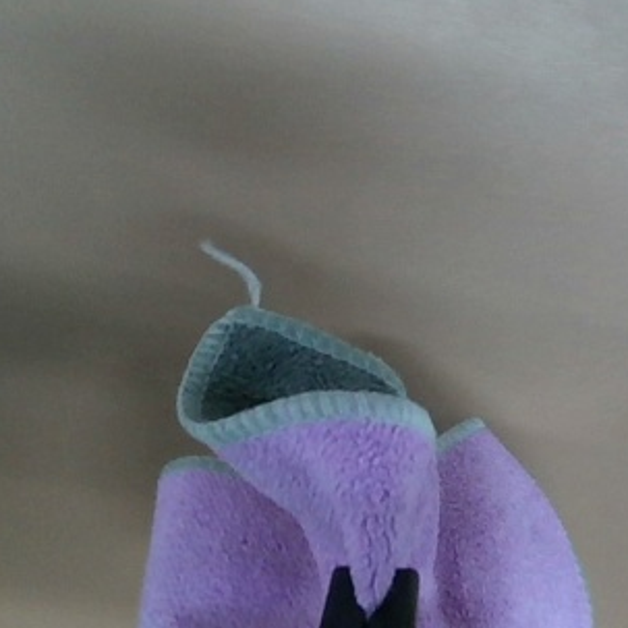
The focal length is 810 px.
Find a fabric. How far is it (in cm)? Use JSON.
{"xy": [330, 471], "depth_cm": 15.7}
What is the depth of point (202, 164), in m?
0.304
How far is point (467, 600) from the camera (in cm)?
17.0
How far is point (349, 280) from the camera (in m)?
0.323
